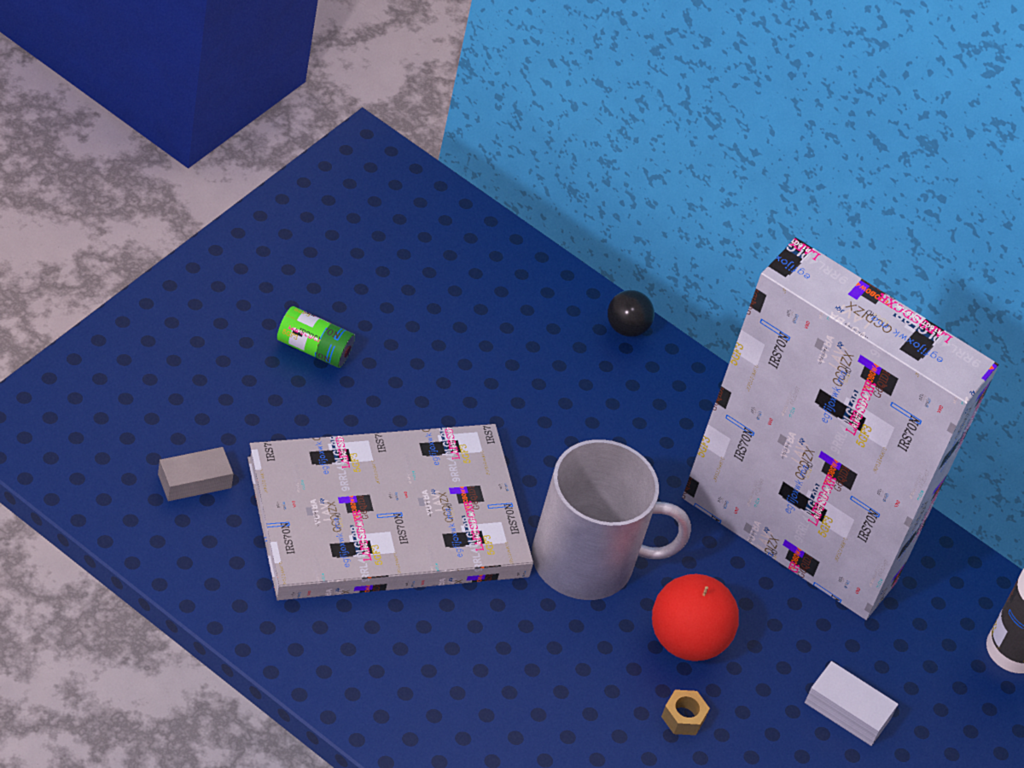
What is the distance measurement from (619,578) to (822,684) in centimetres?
19.1

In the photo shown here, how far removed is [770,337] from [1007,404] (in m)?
0.447

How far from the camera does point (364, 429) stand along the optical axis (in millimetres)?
2447

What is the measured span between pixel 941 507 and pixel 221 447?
77.5cm

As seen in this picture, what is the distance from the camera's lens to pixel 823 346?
7.333 ft

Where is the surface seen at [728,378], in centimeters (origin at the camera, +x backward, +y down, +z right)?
(-232.6, -0.5, 17.9)

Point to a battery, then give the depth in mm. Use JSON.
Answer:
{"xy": [316, 336], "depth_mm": 2466}

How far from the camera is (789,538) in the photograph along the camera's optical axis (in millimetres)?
2402

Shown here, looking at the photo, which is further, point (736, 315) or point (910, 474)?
point (736, 315)

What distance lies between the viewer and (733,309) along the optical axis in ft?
9.181

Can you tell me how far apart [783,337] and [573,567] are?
26.7 centimetres

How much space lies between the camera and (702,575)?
2.336m

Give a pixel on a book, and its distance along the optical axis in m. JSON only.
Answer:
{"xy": [387, 511], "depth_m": 2.370}

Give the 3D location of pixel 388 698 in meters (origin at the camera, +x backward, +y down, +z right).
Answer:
(-2.278, 0.255, -0.100)

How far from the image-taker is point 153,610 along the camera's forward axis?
2305mm

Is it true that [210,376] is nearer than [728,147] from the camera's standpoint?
Yes

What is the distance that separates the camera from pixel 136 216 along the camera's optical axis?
12.472 feet

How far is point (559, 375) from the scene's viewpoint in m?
2.522

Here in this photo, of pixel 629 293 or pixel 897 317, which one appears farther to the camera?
pixel 629 293
